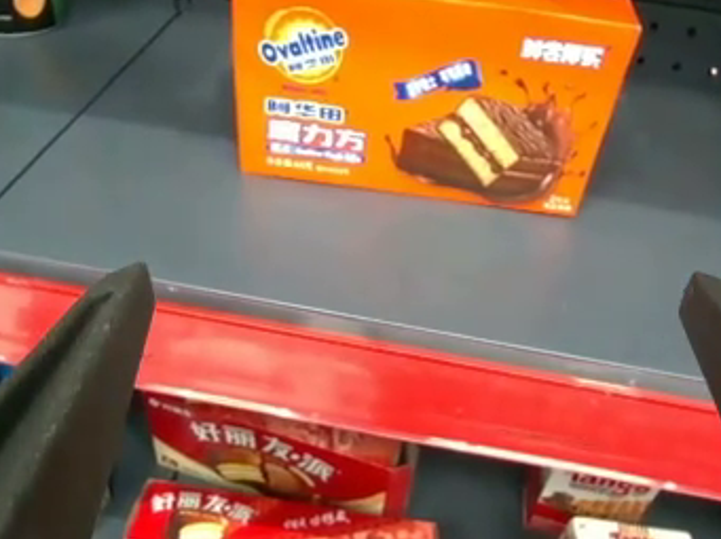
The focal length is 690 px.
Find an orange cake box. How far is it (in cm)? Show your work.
Pixel: (430, 79)
Edges: (235, 57), (614, 106)
Size in the image = √((614 − 235)² + (106 − 57)²) = 382 px
Actual size ≈ 17.4 cm
Depth = focal length × actual size ÷ size in the image = 690 × 17.4 ÷ 382 = 31.4 cm
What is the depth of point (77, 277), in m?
0.299
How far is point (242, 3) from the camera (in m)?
0.294
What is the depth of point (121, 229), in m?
0.318
